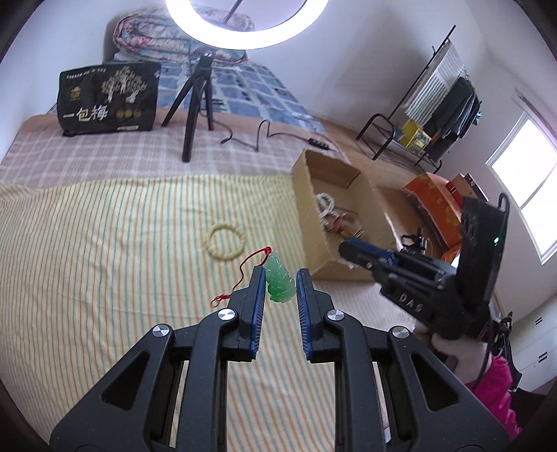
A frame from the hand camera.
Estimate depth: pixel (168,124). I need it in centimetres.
40.0
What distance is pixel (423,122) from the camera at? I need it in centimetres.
168.2
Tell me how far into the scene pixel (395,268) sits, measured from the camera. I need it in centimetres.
16.2
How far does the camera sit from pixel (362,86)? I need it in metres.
1.645
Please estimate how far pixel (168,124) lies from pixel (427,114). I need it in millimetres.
2280
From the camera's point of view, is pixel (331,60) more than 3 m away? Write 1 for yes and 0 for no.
0
